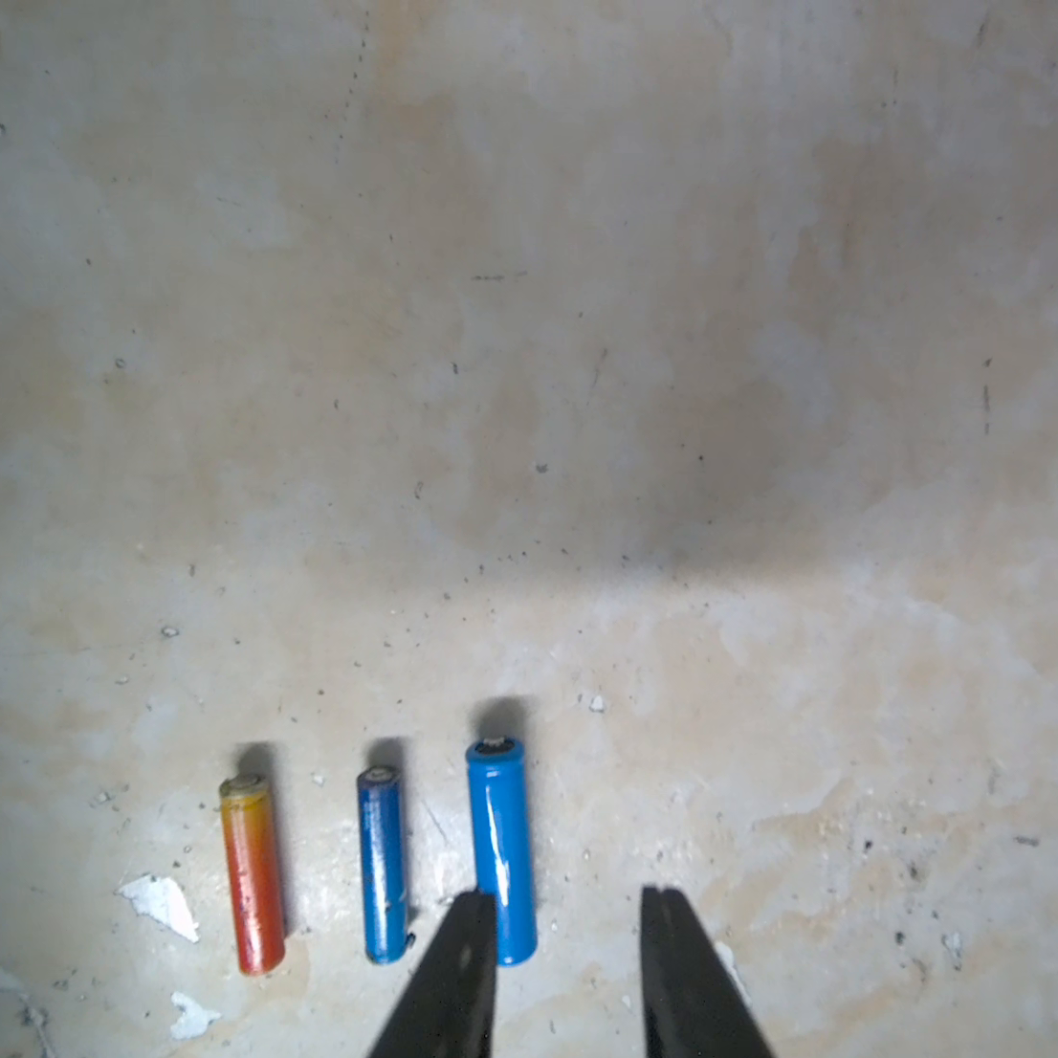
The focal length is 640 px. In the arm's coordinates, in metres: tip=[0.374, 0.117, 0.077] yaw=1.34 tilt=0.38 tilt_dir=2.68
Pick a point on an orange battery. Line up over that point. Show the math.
Orange battery: pixel (251, 843)
Where the gripper would land: (521, 777)
Gap right in the image ≈ -0.061 m
Gap up in the image ≈ -0.012 m
Image right, in the arm's axes = (cos(yaw), sin(yaw)) = (cos(1.34), sin(1.34)) = (0.229, 0.973)
Image up, in the arm's axes = (-sin(yaw), cos(yaw)) = (-0.973, 0.229)
Move = gap right × image right + gap up × image up = -0.061 × (0.229, 0.973) + (-0.012) × (-0.973, 0.229) = (-0.002, -0.062) m
New position = tip + move = (0.374, 0.117) + (-0.002, -0.062) = (0.372, 0.055) m
Distance to move = √((-0.002)² + (-0.062)²) = 0.062 m
Lined up before the move (within 0.02 m)? 0.062 ≥ 0.02, so no
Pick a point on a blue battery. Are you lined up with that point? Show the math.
Blue battery: pixel (494, 759)
Where the gripper would land: (521, 777)
Gap right in the image ≈ -0.006 m
Gap up in the image ≈ 0.005 m
Image right, in the arm's axes = (cos(yaw), sin(yaw)) = (cos(1.34), sin(1.34)) = (0.229, 0.973)
Image up, in the arm's axes = (-sin(yaw), cos(yaw)) = (-0.973, 0.229)
Move = gap right × image right + gap up × image up = -0.006 × (0.229, 0.973) + 0.005 × (-0.973, 0.229) = (-0.006, -0.005) m
New position = tip + move = (0.374, 0.117) + (-0.006, -0.005) = (0.368, 0.112) m
Distance to move = √((-0.006)² + (-0.005)²) = 0.008 m
Lined up (within 0.02 m)? 0.008 < 0.02, so yes
